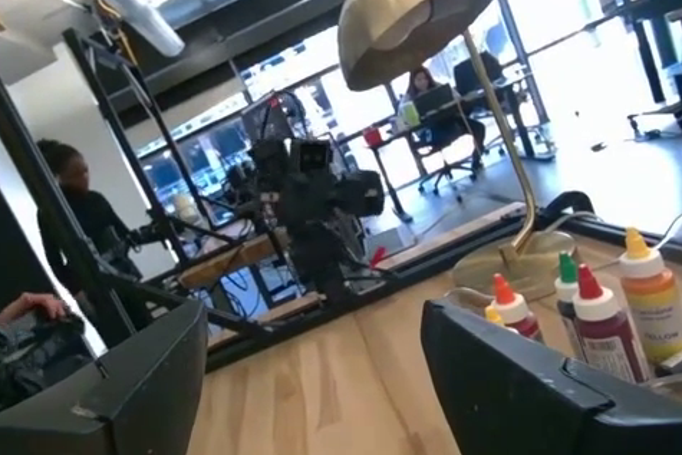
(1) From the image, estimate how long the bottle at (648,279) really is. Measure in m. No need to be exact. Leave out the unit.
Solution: 0.11
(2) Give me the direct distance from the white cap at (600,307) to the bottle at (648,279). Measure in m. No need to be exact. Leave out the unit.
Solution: 0.06
